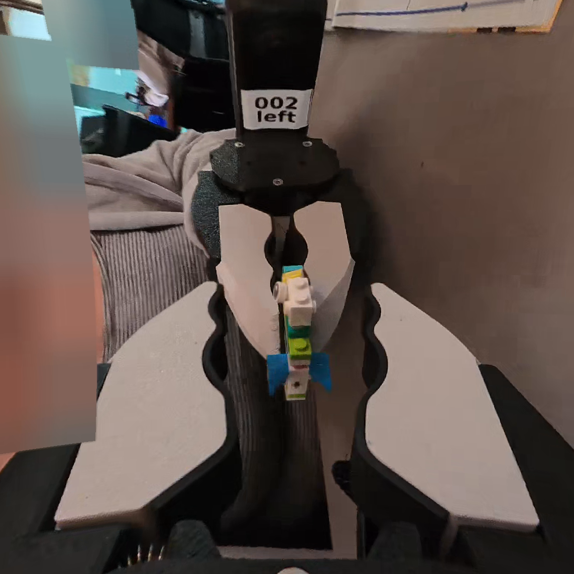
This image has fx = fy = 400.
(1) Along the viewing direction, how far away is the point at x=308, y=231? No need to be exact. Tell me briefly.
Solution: 20 cm from the camera.
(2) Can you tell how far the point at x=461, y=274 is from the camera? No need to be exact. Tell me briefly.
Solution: Close to 17 cm.
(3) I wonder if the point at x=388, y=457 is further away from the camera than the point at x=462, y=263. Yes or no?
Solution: no
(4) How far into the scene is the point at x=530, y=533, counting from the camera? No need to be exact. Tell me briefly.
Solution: Somewhere near 6 cm.
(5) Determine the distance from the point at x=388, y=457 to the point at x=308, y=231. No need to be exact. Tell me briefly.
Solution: About 14 cm apart.
